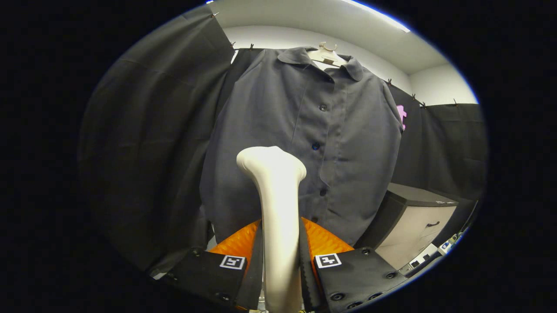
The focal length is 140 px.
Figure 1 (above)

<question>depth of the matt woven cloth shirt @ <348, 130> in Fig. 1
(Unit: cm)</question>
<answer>29.5 cm.</answer>
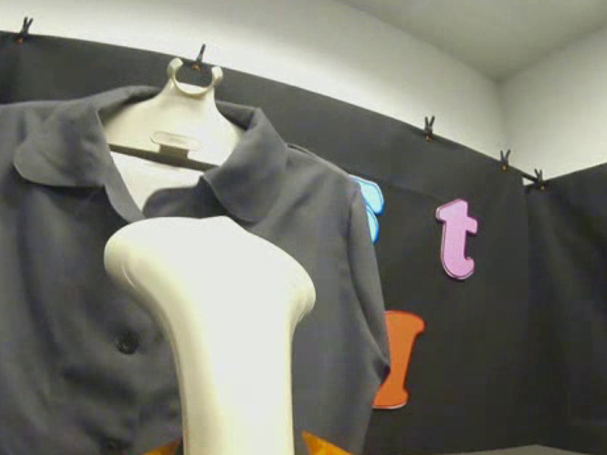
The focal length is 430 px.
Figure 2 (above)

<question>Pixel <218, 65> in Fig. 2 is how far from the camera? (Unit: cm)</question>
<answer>135.1 cm.</answer>
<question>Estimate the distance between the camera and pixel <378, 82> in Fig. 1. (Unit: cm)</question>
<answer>30.9 cm.</answer>
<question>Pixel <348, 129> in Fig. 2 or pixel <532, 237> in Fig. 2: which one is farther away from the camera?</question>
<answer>Pixel <532, 237> in Fig. 2.</answer>
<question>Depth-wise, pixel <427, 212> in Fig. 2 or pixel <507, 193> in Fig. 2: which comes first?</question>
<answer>Pixel <427, 212> in Fig. 2.</answer>
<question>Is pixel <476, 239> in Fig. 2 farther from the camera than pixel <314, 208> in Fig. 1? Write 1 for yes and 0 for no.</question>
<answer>1</answer>
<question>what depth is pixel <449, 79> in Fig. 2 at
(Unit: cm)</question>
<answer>266.5 cm.</answer>
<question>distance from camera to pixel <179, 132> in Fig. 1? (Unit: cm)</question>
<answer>64.8 cm.</answer>
